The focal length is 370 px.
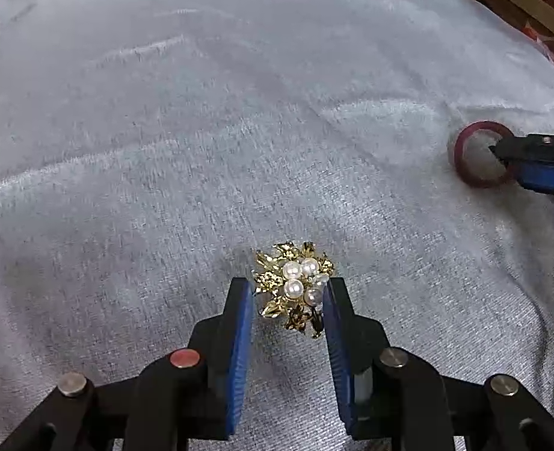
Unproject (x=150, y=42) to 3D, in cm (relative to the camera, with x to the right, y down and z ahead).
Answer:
(-10.4, -14.7, 26.1)

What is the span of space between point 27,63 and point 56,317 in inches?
9.28

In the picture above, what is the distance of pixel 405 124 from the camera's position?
235mm

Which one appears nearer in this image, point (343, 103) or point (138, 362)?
point (138, 362)

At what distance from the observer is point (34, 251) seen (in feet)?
0.52

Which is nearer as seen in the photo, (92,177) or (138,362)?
(138,362)

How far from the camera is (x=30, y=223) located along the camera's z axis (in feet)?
0.54

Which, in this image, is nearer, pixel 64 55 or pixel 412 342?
pixel 412 342

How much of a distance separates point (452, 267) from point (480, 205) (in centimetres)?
5.5

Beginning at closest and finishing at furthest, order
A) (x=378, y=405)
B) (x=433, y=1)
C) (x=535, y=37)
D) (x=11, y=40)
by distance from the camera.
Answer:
1. (x=378, y=405)
2. (x=11, y=40)
3. (x=433, y=1)
4. (x=535, y=37)

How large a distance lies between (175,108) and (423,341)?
19.2 centimetres

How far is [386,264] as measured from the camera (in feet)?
0.56

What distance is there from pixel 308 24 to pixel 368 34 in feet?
0.19

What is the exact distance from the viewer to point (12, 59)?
0.809 ft

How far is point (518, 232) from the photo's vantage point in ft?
0.63

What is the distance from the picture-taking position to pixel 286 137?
0.689 feet

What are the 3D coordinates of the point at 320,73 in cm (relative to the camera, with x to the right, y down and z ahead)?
(3.2, -11.1, 25.5)

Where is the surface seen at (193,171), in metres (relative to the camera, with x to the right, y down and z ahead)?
(-0.044, -0.028, 0.191)

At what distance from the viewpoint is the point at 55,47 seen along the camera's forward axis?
0.26 metres

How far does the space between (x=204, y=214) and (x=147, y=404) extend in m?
0.12

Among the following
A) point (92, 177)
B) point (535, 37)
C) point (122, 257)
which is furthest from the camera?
point (535, 37)

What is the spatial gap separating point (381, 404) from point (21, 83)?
313 millimetres

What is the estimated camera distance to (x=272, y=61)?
0.844ft
